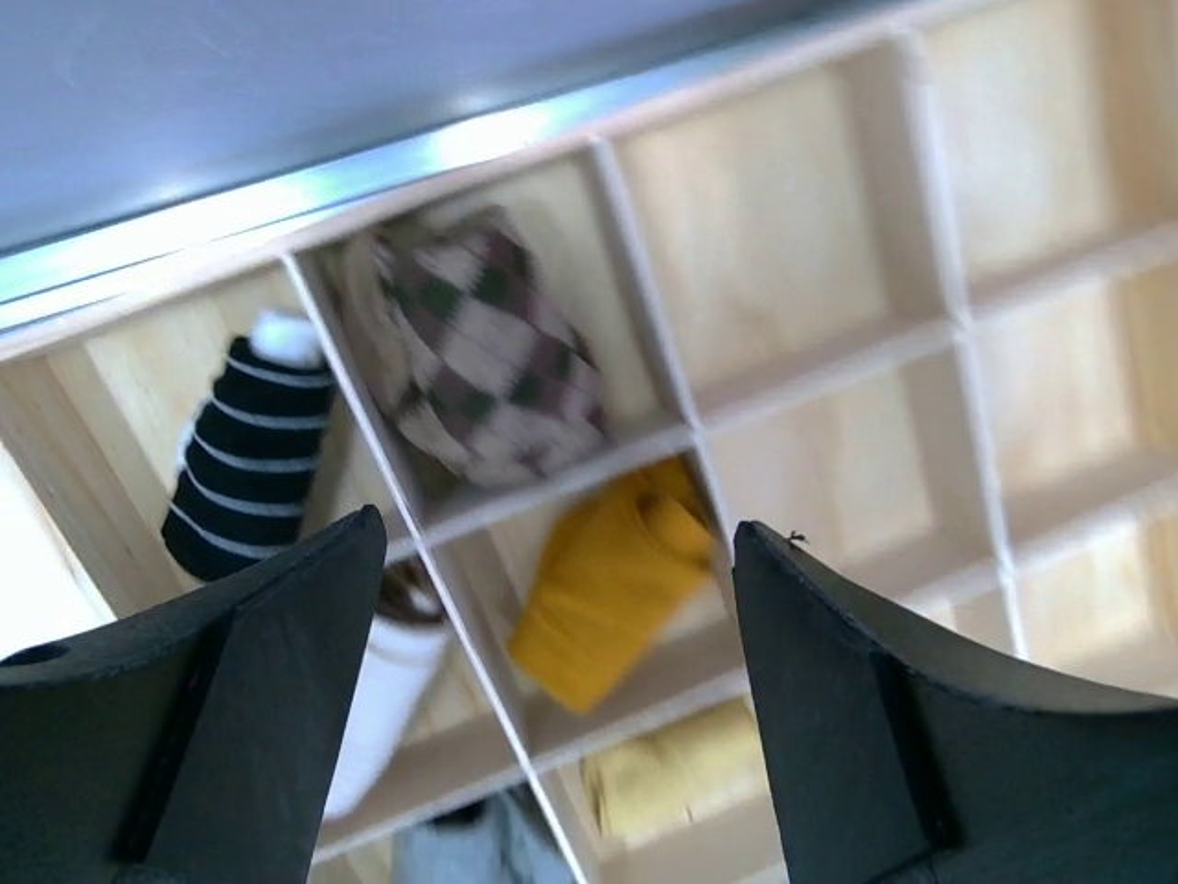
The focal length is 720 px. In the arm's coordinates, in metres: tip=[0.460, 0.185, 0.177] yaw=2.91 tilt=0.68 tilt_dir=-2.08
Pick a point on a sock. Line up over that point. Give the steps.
Sock: pixel (251, 442)
Spot straight below the gripper: (503, 424)
Gap right in the image ≈ -0.086 m
Gap up in the image ≈ -0.005 m
Image right, in the arm's axes = (cos(yaw), sin(yaw)) = (cos(2.91), sin(2.91)) = (-0.973, 0.230)
Image up, in the arm's axes = (-sin(yaw), cos(yaw)) = (-0.230, -0.973)
Move = gap right × image right + gap up × image up = -0.086 × (-0.973, 0.230) + (-0.005) × (-0.230, -0.973) = (0.085, -0.015) m
Goal = tip + move = (0.460, 0.185) + (0.085, -0.015) = (0.545, 0.170) m
Length of the move = √(0.085² + (-0.015)²) = 0.086 m
Lined up before moving (within 0.02 m)? 0.086 ≥ 0.02, so no
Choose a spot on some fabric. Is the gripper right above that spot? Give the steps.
Fabric: pixel (628, 553)
Spot straight below the gripper: (503, 424)
Gap right in the image ≈ 0.046 m
Gap up in the image ≈ -0.050 m
Image right, in the arm's axes = (cos(yaw), sin(yaw)) = (cos(2.91), sin(2.91)) = (-0.973, 0.230)
Image up, in the arm's axes = (-sin(yaw), cos(yaw)) = (-0.230, -0.973)
Move = gap right × image right + gap up × image up = 0.046 × (-0.973, 0.230) + (-0.050) × (-0.230, -0.973) = (-0.033, 0.059) m
Goal = tip + move = (0.460, 0.185) + (-0.033, 0.059) = (0.427, 0.244) m
Length of the move = √((-0.033)² + 0.059²) = 0.068 m
Lined up (within 0.02 m)? 0.068 ≥ 0.02, so no
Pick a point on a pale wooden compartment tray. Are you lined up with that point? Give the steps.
Pale wooden compartment tray: pixel (866, 275)
Spot straight below the gripper: (503, 424)
Gap right in the image ≈ 0.160 m
Gap up in the image ≈ 0.054 m
Image right, in the arm's axes = (cos(yaw), sin(yaw)) = (cos(2.91), sin(2.91)) = (-0.973, 0.230)
Image up, in the arm's axes = (-sin(yaw), cos(yaw)) = (-0.230, -0.973)
Move = gap right × image right + gap up × image up = 0.160 × (-0.973, 0.230) + 0.054 × (-0.230, -0.973) = (-0.168, -0.016) m
Goal = tip + move = (0.460, 0.185) + (-0.168, -0.016) = (0.292, 0.169) m
Length of the move = √((-0.168)² + (-0.016)²) = 0.169 m
Lined up (within 0.02 m)? 0.169 ≥ 0.02, so no
